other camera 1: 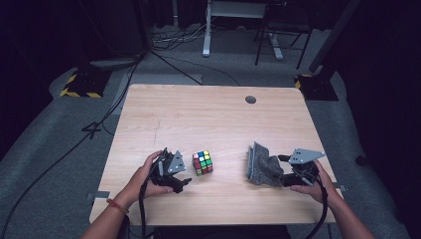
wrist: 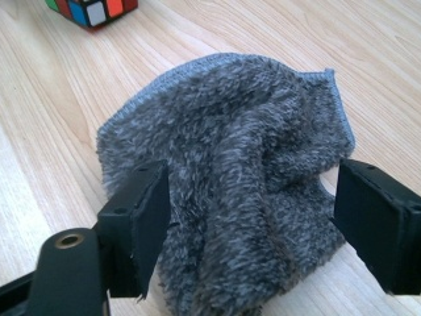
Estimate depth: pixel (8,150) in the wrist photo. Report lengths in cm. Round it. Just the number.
18
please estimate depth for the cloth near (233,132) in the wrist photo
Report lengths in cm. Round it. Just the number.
14
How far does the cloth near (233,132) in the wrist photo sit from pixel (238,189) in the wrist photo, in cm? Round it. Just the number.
3
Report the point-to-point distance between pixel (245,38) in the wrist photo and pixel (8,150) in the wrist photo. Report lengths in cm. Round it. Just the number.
20
